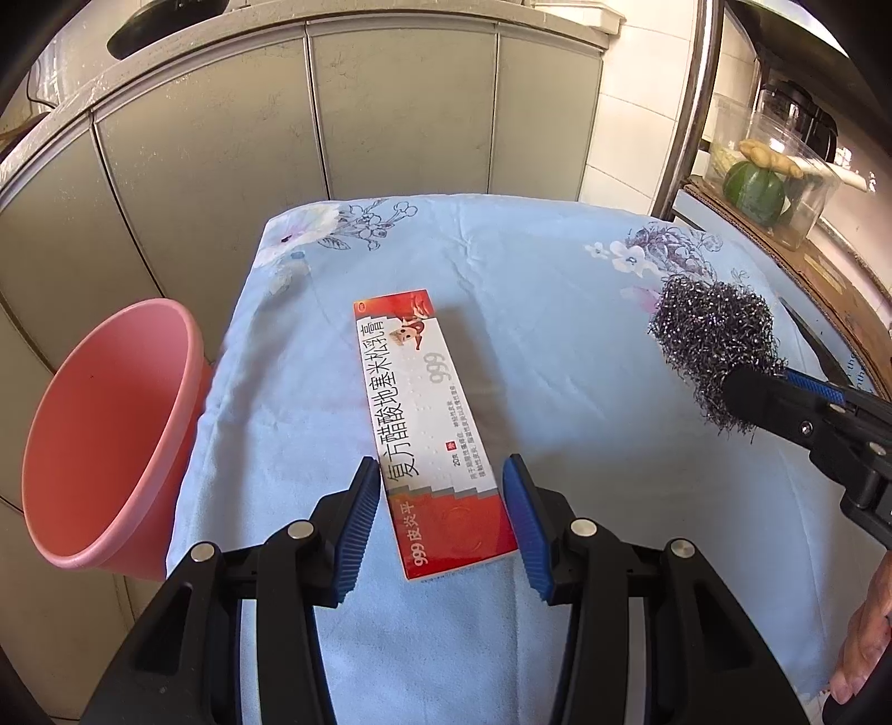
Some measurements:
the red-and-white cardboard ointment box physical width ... 0.04 metres.
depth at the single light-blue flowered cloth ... 0.24 metres.
